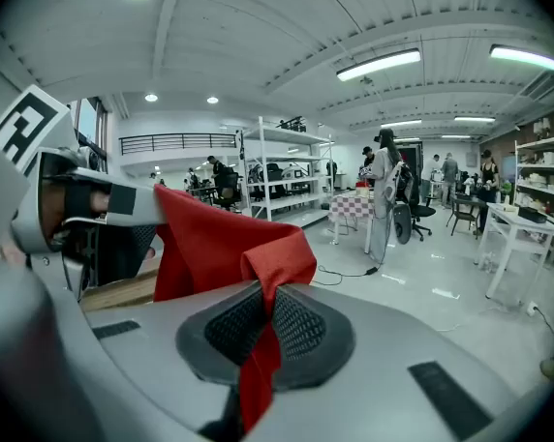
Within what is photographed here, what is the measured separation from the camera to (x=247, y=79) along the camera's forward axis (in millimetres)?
1812

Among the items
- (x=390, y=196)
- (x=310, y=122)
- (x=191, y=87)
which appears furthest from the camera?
(x=310, y=122)

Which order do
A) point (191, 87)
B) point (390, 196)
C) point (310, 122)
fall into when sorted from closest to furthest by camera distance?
point (390, 196)
point (191, 87)
point (310, 122)

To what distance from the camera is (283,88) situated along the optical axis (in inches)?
86.02

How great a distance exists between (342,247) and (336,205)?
61.9 centimetres

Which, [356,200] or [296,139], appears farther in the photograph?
[296,139]

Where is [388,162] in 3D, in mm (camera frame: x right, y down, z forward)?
(1173, -587, 1242)

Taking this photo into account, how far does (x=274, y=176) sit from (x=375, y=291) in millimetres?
2412

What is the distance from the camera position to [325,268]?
1.631 metres

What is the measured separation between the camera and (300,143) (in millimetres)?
2978

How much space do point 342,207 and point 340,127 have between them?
367.1cm

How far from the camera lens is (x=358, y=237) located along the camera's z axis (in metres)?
2.255

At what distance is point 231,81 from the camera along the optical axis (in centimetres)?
176.3

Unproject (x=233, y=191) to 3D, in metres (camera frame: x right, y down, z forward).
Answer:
(-0.901, -0.603, 2.927)

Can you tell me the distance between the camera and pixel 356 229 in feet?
8.381

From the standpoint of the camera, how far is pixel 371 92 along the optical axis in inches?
83.64

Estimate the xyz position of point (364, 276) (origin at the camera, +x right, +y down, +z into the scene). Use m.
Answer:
(0.934, 0.599, 1.394)

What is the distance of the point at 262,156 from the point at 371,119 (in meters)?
4.243

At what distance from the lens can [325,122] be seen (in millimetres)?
3509

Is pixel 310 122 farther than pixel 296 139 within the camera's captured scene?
Yes

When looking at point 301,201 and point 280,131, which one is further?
point 301,201

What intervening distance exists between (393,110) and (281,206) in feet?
13.757

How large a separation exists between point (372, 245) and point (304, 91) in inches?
121.30
